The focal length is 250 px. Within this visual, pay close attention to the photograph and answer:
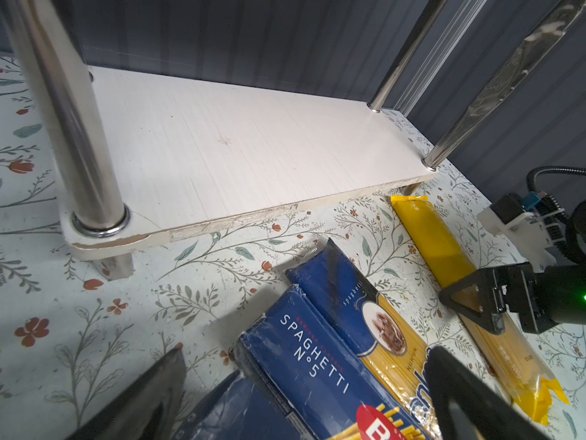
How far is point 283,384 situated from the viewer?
0.17 meters

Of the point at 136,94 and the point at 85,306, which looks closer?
the point at 85,306

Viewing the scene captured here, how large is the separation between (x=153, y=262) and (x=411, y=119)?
851mm

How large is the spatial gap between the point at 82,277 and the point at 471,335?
42.6 centimetres

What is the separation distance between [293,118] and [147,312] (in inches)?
10.64

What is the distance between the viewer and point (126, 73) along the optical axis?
267mm

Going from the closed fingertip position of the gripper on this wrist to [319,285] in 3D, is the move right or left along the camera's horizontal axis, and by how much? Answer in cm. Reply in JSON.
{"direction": "right", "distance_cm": 2.2}

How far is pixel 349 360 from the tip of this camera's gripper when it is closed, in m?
0.13

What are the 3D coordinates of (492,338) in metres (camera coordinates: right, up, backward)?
(0.243, -0.135, -0.287)

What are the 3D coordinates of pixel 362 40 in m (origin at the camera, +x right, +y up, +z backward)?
(0.163, 0.391, -0.568)

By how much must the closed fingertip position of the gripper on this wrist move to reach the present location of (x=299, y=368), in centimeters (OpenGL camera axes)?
(0.1, -4.9, -8.4)

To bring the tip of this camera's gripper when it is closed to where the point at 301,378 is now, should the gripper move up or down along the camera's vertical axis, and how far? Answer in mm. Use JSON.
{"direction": "down", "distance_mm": 54}

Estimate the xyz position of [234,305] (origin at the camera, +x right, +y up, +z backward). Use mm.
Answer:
(-53, -74, -230)

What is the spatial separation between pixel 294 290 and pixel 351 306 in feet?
0.21

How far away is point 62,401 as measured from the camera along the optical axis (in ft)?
0.52

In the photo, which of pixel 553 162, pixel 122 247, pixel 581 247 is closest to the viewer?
pixel 122 247

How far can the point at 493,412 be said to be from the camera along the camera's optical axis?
62 mm

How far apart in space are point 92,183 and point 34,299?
4.49 inches

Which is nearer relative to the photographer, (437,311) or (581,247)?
(581,247)

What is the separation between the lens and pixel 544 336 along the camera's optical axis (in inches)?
14.39

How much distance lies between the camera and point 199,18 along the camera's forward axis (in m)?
0.41

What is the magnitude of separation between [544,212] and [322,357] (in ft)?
0.97

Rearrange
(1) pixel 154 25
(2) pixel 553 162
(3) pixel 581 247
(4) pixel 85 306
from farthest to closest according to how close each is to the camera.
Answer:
(2) pixel 553 162
(1) pixel 154 25
(3) pixel 581 247
(4) pixel 85 306

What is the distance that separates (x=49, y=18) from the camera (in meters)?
0.09

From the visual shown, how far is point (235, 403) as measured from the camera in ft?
0.43

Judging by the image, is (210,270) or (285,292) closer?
(285,292)

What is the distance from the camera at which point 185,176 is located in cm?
21.4
